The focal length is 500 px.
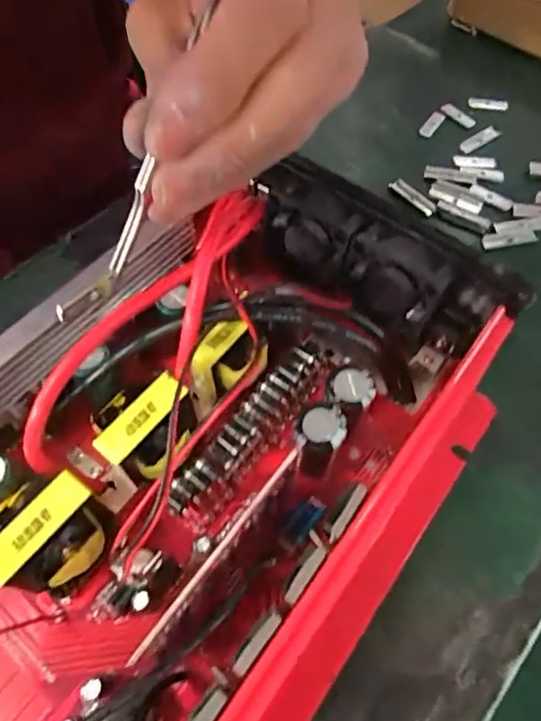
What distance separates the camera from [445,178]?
0.953 feet

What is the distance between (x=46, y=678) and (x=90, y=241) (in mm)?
207

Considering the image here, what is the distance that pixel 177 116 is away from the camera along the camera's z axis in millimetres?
124

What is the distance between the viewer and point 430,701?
0.16m

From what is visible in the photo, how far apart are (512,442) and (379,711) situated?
115 millimetres

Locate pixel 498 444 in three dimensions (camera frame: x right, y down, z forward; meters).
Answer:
(0.096, 0.036, 0.211)

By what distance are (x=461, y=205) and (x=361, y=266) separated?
118 millimetres

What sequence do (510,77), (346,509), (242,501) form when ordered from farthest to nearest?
(510,77)
(242,501)
(346,509)

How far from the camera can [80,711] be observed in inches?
5.91

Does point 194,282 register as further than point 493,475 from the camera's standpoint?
No

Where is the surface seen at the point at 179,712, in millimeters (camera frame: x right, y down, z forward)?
(-27, 106, 151)

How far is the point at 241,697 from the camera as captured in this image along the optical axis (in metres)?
0.12

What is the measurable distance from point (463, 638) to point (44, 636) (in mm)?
140

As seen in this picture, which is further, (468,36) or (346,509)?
(468,36)

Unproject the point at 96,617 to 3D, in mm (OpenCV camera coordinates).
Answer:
(-57, 84, 164)

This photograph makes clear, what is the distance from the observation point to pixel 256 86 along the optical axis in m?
0.13

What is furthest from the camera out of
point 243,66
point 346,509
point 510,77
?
point 510,77

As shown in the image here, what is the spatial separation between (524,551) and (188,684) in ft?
0.42

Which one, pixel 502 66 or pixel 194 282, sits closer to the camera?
pixel 194 282

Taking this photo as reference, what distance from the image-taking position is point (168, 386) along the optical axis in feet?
0.56

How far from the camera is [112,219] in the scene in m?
0.28

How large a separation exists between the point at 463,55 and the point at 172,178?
353 millimetres

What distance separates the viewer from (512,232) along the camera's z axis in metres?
0.27
